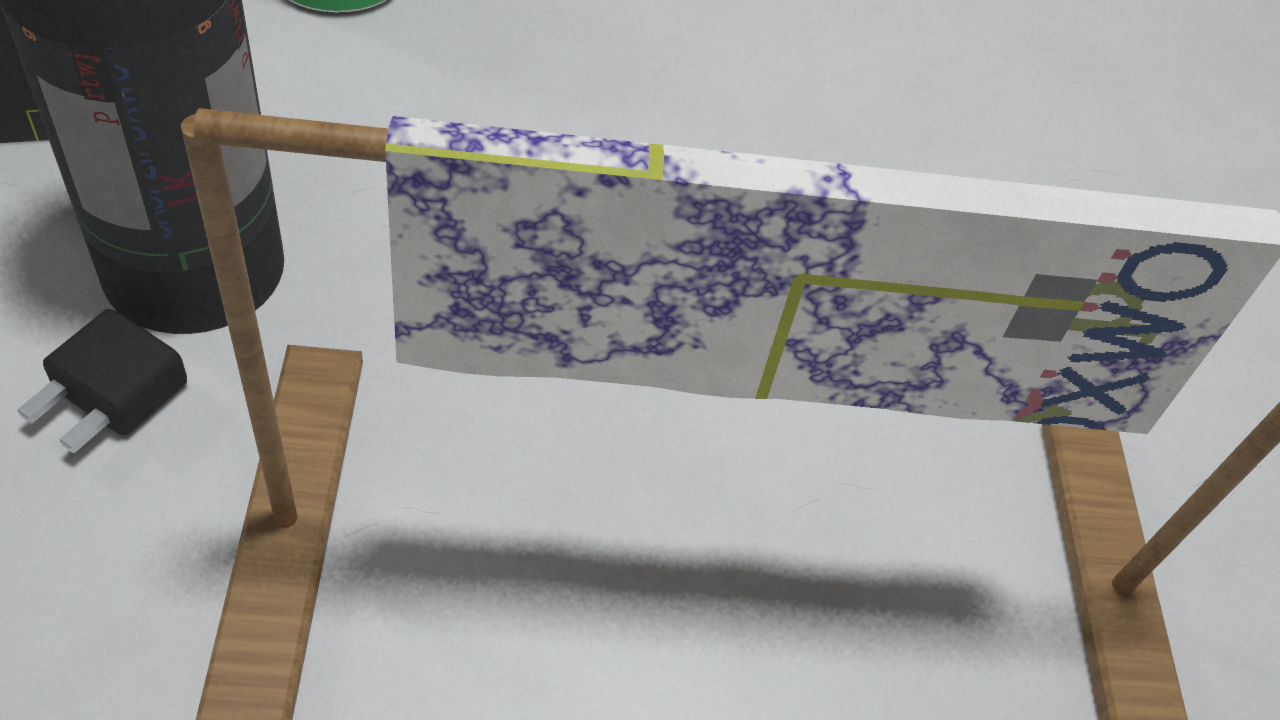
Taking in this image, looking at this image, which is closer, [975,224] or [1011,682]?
[975,224]

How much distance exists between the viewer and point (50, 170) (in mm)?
560

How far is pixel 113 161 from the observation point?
437 mm

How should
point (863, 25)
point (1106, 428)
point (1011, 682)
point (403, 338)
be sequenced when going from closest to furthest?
point (403, 338) → point (1106, 428) → point (1011, 682) → point (863, 25)

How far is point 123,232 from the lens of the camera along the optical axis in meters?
0.467

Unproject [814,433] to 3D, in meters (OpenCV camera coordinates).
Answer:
(0.073, 0.031, 0.525)

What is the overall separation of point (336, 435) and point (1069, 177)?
1.282 ft

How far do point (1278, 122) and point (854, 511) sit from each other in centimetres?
37.3

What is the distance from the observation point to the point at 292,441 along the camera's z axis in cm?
47.9

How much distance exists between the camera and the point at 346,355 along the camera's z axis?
505mm

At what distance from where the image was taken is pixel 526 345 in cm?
35.6

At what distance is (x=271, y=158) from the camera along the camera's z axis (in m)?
0.580

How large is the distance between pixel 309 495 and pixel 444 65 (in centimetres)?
26.1

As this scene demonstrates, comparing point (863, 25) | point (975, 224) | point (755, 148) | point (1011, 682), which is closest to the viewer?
point (975, 224)

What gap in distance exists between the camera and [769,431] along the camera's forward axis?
0.523 metres

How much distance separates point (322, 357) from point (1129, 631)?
33.2 cm

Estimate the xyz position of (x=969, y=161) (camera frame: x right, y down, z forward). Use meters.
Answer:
(0.168, -0.101, 0.636)

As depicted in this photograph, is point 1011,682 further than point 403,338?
Yes

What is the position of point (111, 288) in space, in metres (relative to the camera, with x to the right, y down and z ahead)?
(-0.214, -0.029, 0.505)

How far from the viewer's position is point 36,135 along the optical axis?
1.856 feet

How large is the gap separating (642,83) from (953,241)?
13.78 inches

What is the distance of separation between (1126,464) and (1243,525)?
56 mm
